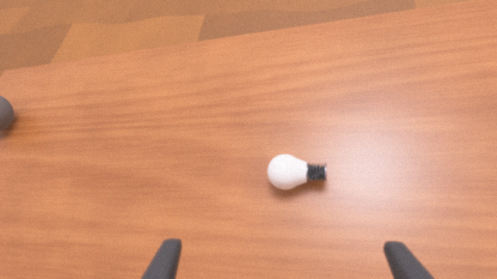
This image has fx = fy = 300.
(1) Calculate the end-effector-frame translation, excluding approach, that aligns the gripper with point (212, 43). [millimeters]
Solution: left by 47, then up by 17
(2) whats the distance gripper tips -> point (36, 151)
[millimeters]
Solution: 274
(3) gap between jaw tips and the bulb? [millimeters]
Solution: 88
